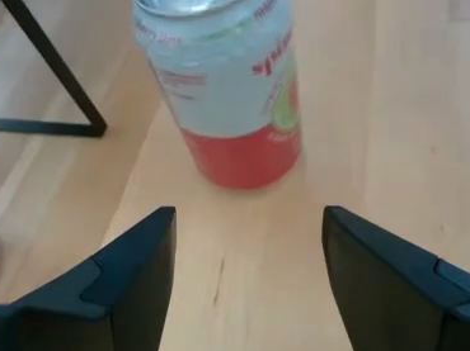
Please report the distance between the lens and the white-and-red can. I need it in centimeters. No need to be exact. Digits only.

15

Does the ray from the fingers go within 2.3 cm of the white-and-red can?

nope

